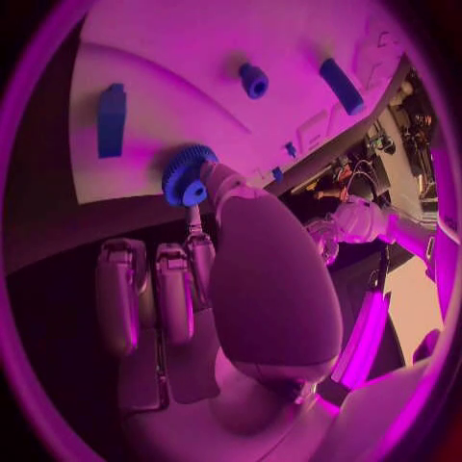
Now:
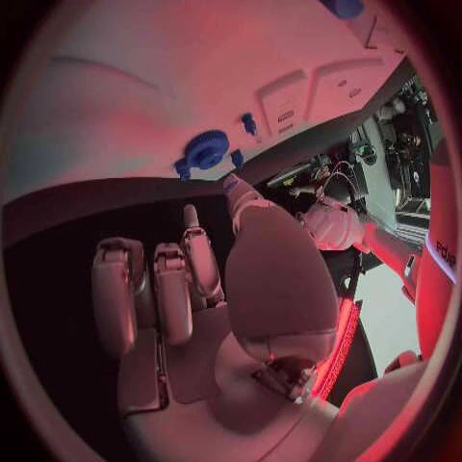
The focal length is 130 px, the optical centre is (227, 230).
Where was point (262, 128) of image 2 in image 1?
[298, 150]
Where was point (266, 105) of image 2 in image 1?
[302, 135]
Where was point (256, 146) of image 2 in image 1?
[291, 162]
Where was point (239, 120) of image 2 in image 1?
[283, 148]
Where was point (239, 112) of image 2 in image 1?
[283, 142]
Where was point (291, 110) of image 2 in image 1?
[318, 134]
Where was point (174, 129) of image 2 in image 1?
[245, 158]
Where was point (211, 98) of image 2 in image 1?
[271, 137]
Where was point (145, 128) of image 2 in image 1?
[229, 157]
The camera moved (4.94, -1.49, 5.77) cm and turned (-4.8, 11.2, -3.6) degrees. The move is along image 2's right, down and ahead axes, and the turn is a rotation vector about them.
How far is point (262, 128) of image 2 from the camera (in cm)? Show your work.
In image 1: (298, 150)
Lens distortion: too large to triangulate
Depth by eye ≈ 16.8 cm
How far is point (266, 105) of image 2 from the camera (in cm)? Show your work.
In image 1: (302, 135)
Lens distortion: too large to triangulate
Depth by eye ≈ 11.1 cm
